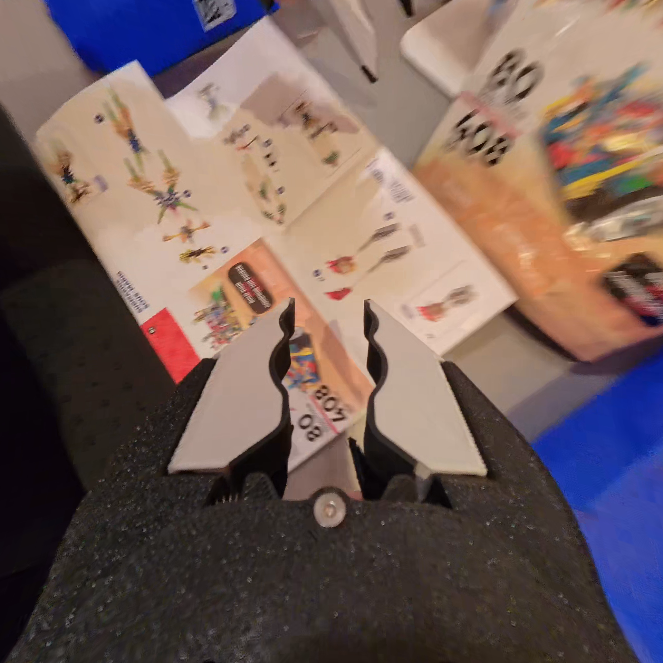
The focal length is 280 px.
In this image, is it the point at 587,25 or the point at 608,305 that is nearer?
the point at 587,25

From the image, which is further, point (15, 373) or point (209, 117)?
point (209, 117)

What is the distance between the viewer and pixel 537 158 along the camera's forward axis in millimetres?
200

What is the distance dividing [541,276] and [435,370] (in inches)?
7.82

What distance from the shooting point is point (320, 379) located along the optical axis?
252 mm

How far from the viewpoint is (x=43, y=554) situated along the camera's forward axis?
0.201m

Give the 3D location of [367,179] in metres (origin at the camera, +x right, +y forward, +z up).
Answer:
(0.035, 0.267, 0.146)

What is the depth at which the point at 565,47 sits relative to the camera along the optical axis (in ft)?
0.574

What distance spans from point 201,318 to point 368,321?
0.652 ft

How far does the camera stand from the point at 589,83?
0.175 meters

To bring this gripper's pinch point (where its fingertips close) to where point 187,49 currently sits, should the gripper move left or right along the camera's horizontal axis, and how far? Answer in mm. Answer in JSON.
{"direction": "left", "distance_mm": 167}

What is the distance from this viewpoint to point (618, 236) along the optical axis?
19.4 cm

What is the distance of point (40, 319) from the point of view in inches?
9.91

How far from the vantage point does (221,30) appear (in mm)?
326

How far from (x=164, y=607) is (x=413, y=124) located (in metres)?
0.395

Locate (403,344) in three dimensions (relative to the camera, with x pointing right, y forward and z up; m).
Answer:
(0.026, 0.102, -0.005)

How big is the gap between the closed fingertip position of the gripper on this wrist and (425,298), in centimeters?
12.6

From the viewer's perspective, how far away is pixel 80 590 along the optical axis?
0.045 meters

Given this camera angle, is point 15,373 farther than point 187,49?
No

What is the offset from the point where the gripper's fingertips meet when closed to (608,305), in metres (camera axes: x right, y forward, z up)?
(0.211, 0.060, 0.005)

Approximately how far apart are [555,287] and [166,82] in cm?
46.2

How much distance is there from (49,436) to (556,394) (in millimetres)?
437

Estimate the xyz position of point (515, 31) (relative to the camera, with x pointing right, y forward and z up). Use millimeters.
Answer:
(122, 184, 198)

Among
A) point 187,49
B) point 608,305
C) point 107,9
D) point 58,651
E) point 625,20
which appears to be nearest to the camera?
point 58,651

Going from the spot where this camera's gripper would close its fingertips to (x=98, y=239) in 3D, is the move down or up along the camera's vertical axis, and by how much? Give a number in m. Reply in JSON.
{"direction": "up", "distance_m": 0.072}

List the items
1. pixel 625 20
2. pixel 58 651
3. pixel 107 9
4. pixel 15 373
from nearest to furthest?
pixel 58 651
pixel 625 20
pixel 15 373
pixel 107 9

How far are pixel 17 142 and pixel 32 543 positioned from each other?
38.4 cm
